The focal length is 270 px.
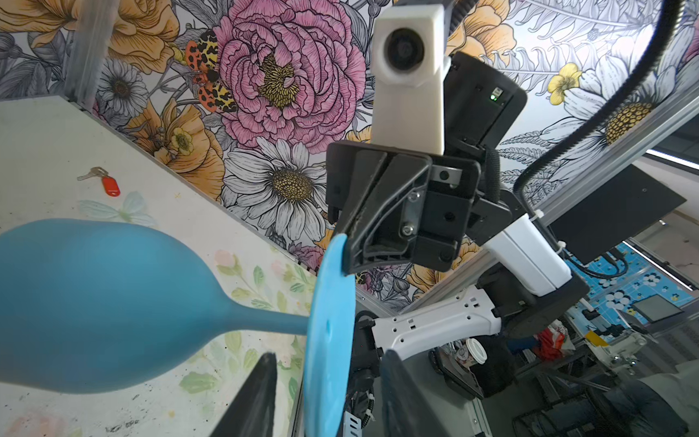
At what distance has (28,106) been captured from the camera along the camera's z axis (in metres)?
0.49

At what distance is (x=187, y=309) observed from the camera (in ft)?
0.41

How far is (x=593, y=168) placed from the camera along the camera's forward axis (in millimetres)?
642

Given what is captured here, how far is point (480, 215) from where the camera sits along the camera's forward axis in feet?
0.93

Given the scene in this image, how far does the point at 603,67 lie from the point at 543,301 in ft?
1.65

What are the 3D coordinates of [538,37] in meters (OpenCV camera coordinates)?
(0.367, -0.331, 0.557)

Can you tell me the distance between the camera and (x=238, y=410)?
0.07 m

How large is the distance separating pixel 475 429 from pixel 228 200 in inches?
34.52

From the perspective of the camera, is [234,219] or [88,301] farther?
[234,219]

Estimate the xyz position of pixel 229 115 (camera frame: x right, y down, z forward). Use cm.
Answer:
(-28.9, -23.1, 63.8)

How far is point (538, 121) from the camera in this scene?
62.5 centimetres

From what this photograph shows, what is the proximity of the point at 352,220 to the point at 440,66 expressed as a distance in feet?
0.32

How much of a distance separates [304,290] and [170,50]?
0.60 meters

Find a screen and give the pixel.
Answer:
(658, 308)

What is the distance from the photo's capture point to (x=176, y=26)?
21.99 inches

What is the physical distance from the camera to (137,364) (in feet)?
0.38

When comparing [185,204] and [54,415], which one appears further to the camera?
[185,204]
